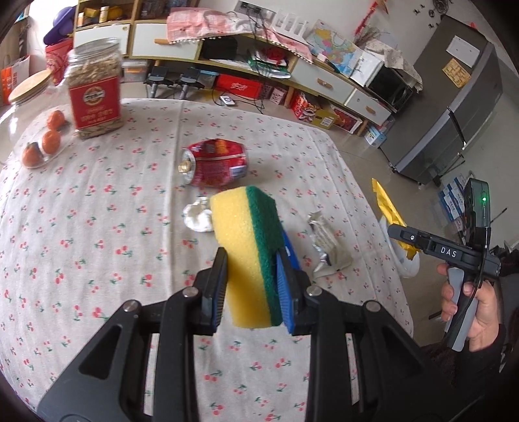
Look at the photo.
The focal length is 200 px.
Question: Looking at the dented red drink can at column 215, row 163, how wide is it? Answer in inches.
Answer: Around 3.4 inches

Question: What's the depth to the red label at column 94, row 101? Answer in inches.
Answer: Around 7.6 inches

